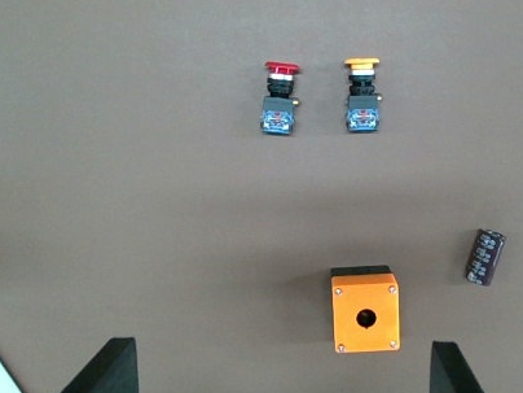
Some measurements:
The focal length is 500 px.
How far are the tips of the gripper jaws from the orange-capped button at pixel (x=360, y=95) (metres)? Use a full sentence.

Measured at the fingertips, my distance to the orange-capped button at pixel (x=360, y=95) is 0.417 m.

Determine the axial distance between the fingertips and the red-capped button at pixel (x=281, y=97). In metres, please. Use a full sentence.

Ignoring sideways offset, the red-capped button at pixel (x=281, y=97) is ahead of the fingertips along the gripper's axis by 0.409 m.

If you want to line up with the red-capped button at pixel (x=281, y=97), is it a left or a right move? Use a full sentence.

From the hand's current position, the red-capped button at pixel (x=281, y=97) is to the left.

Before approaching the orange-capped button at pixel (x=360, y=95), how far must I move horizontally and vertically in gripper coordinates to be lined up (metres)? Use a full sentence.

Aligning the claw with the orange-capped button at pixel (x=360, y=95) in the gripper's own frame takes 0.057 m to the right and 0.098 m up.

